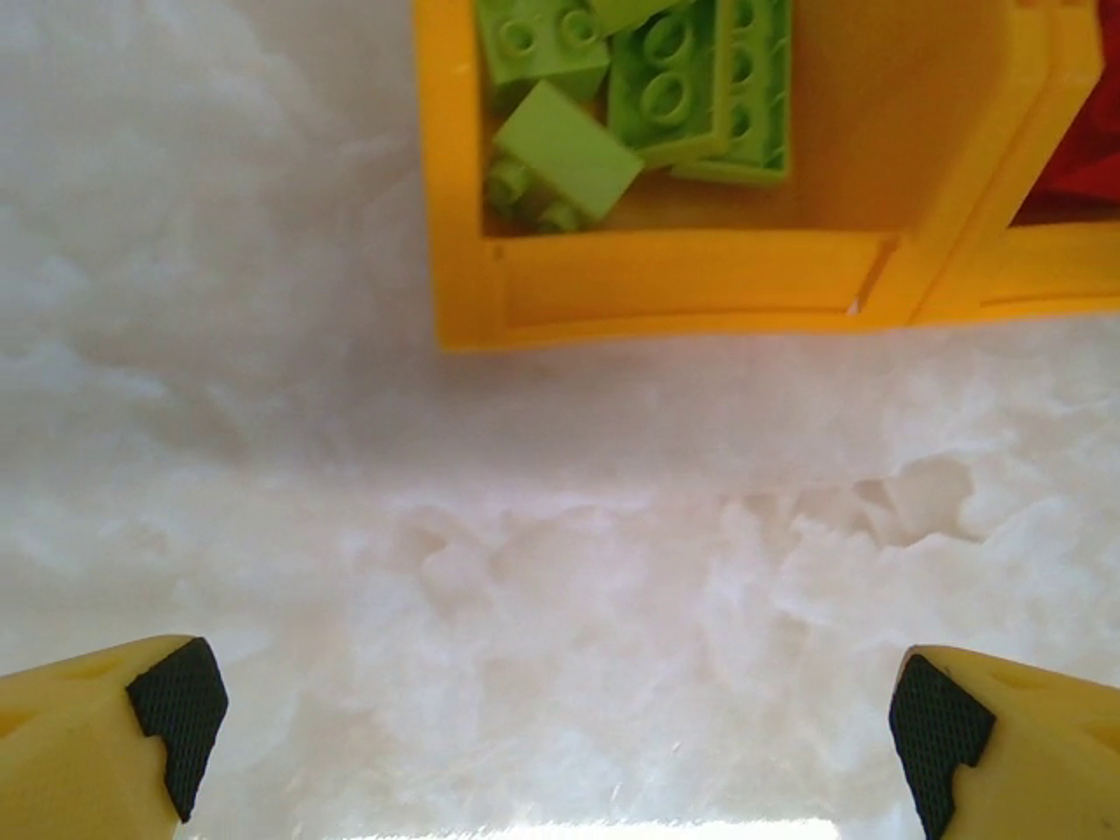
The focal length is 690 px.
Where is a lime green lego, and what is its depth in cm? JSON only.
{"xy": [557, 175], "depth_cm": 16.0}
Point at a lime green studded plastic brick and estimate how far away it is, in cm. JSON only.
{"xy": [756, 161], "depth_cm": 19.2}
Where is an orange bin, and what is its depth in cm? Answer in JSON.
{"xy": [935, 105], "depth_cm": 14.3}
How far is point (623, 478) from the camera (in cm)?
19.3
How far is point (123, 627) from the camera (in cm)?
16.9
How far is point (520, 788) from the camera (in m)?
0.182
